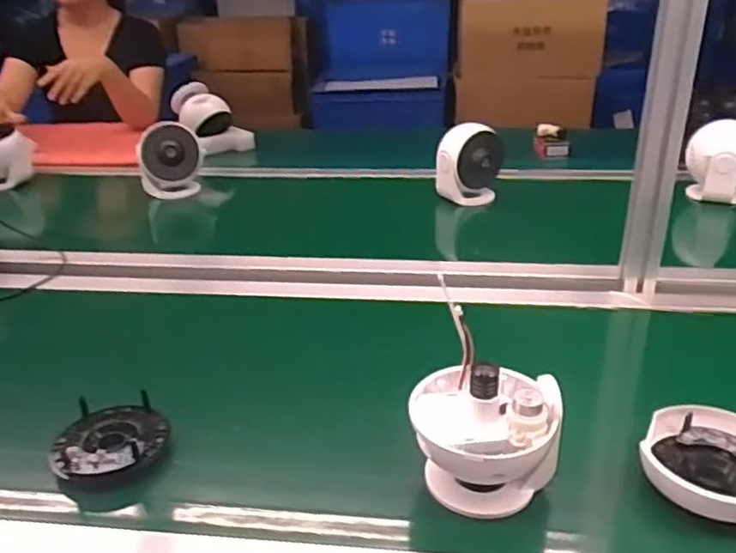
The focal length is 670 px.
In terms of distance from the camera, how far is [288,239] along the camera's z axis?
154.3cm

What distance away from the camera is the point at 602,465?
3.488ft

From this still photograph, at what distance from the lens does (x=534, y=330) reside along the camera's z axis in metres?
0.99

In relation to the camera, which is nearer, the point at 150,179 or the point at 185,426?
the point at 185,426

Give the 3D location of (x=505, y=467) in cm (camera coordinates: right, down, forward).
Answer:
(10.5, 14.6, 51.1)

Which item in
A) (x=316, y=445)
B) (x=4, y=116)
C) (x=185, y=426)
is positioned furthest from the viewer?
(x=4, y=116)

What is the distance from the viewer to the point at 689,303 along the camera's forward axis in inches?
34.37

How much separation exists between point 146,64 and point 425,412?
1.80m

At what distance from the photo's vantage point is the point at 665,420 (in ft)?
1.98

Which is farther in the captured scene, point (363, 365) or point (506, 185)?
point (506, 185)

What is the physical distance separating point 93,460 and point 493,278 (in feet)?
1.77

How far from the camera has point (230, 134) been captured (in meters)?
1.71

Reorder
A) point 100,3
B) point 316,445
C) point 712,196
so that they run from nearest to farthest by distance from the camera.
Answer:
point 316,445
point 712,196
point 100,3

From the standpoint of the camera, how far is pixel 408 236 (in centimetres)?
176.1

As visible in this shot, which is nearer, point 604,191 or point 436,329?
point 436,329

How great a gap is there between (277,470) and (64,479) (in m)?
0.20

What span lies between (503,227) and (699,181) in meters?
0.35

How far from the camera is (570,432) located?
1052mm

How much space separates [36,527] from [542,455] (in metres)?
0.43

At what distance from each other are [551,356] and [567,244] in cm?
43.4

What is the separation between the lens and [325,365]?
743 mm

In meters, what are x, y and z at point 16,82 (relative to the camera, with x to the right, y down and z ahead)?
(-1.253, -0.690, 2.378)

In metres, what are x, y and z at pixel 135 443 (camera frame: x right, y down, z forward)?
(-0.206, 0.148, 0.590)
